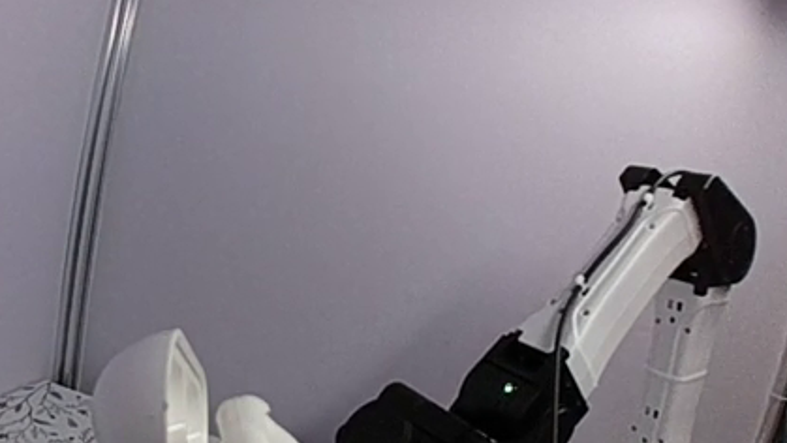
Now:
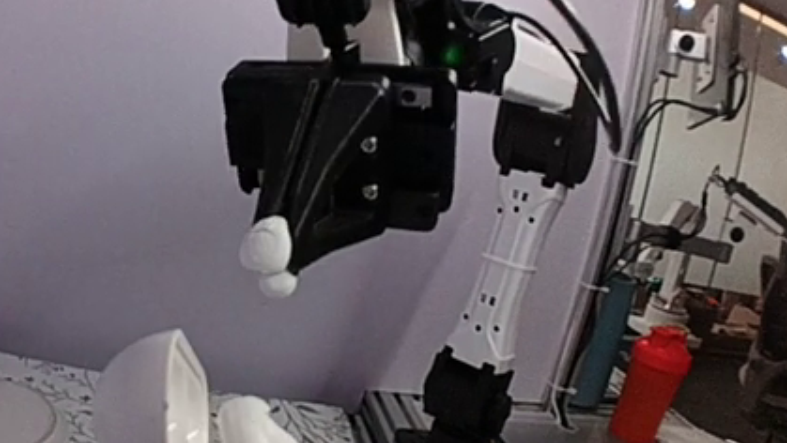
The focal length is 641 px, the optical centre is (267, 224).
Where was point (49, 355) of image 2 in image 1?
hidden
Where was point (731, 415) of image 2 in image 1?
out of view
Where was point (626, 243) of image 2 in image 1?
out of view
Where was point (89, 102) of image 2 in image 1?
[304, 207]
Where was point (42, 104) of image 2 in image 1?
[260, 206]
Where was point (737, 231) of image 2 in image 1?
out of view
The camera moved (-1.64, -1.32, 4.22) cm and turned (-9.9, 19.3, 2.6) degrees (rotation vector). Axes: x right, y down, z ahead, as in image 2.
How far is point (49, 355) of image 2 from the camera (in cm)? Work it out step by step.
Same point in image 1: hidden, so can't triangulate
Estimated depth ≈ 81.5 cm
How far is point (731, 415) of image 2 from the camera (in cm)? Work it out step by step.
Same point in image 1: out of view, so can't triangulate
Estimated depth ≈ 224.4 cm
